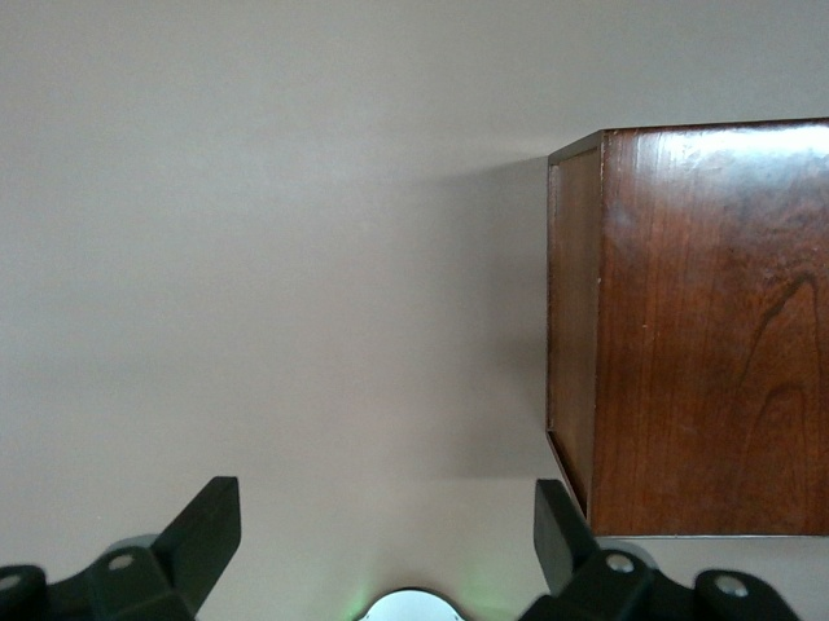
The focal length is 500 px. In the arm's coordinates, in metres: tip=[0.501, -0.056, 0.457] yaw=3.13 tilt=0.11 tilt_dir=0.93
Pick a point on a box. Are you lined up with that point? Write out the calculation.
Box: at (700, 325)
Spot straight below the gripper: (435, 299)
Gap right in the image ≈ 0.218 m
Gap up in the image ≈ 0.010 m, after correcting for the viewing angle (in raw pixels, the point is below the landing spot)
Image right, in the arm's axes = (cos(yaw), sin(yaw)) = (cos(3.13), sin(3.13)) = (-1.000, 0.012)
Image up, in the arm's axes = (-sin(yaw), cos(yaw)) = (-0.012, -1.000)
Move = gap right × image right + gap up × image up = 0.218 × (-1.000, 0.012) + 0.010 × (-0.012, -1.000) = (-0.218, -0.007) m
Target = tip + move = (0.501, -0.056) + (-0.218, -0.007) = (0.283, -0.063) m
Length of the move = √((-0.218)² + (-0.007)²) = 0.218 m
Lined up (within 0.02 m)? 0.218 ≥ 0.02, so no
